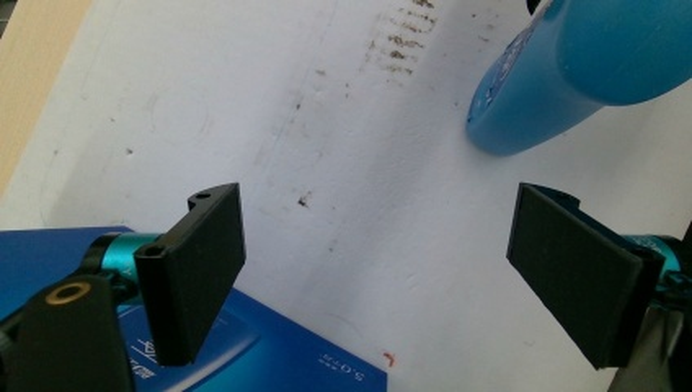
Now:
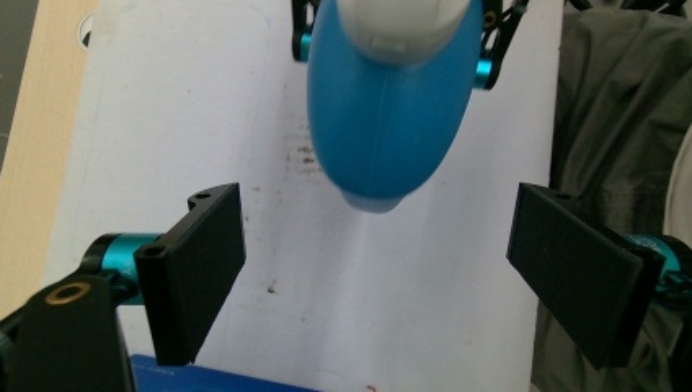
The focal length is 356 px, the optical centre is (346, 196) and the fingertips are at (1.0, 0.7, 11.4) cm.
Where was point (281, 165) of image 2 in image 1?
[361, 52]
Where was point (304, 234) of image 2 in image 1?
[364, 146]
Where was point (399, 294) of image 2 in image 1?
[460, 256]
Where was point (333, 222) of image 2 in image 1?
[406, 142]
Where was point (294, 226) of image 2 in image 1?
[355, 132]
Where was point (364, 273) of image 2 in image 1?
[425, 217]
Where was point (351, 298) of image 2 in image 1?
[399, 242]
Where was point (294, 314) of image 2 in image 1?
[322, 239]
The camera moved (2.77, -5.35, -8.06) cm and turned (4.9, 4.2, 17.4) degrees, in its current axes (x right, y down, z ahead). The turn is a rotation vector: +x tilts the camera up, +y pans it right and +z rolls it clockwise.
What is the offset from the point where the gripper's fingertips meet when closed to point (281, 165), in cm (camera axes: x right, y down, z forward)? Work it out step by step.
In image 1: (361, 52)
Lens distortion: small
With the camera's turn undone = (361, 52) rotated by (-4.9, -4.2, -17.4) degrees = (297, 91)
Disparity in y = 91 - 165 = -74 px
Pixels from centre = 91 - 196 = -105 px
Depth = (focal length * move down - pixels from centre * move ahead) / disparity = (356 * (-5.35) - (-105) * (-8.06)) / (-74) = (-1904.6 - 846.3) / (-74) = -2750.9 / (-74) = 37.2 cm
Right of the camera = (x - centre x) * depth / focal length = (281 - 346) * 37.2 / 356 = -6.8 cm
Down from the camera = (y - centre y) * depth / focal length = (165 - 196) * 37.2 / 356 = -3.2 cm
Offset = (right, down, depth) - fingertips = (-6.8, -3.2, 37.2) - (1.0, 0.7, 11.4) = (-7.8, -3.9, 25.8) cm
Between the fingers? no
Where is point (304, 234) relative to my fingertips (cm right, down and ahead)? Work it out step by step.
In image 1: (364, 146)
Lens distortion: small
With the camera's turn undone = (364, 146) rotated by (-4.9, -4.2, -17.4) degrees = (327, 177)
Disparity in y = 177 - 234 = -57 px
Pixels from centre = 177 - 196 = -19 px
Depth = (focal length * move down - pixels from centre * move ahead) / disparity = (356 * (-5.35) - (-19) * (-8.06)) / (-57) = (-1904.6 - 153.14) / (-57) = -2057.74 / (-57) = 36.1 cm
Right of the camera = (x - centre x) * depth / focal length = (304 - 346) * 36.1 / 356 = -4.3 cm
Down from the camera = (y - centre y) * depth / focal length = (234 - 196) * 36.1 / 356 = 3.9 cm
Offset = (right, down, depth) - fingertips = (-4.3, 3.9, 36.1) - (1.0, 0.7, 11.4) = (-5.3, 3.2, 24.7) cm
Between the fingers? no
